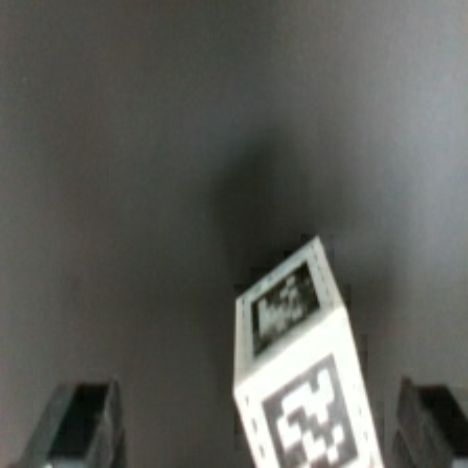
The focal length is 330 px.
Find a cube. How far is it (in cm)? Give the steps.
Position in the image: (301, 398)
Edges: (234, 379), (354, 351)
Size in the image = √((354 − 234)² + (379 − 351)²) = 123 px
Physical size ≈ 3.0 cm
Distance from the camera = focal length × physical size / size in the image = 330 × 3.0 / 123 = 8.0 cm
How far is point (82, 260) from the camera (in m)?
0.111
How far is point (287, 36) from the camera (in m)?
0.098
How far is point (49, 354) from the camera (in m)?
0.117
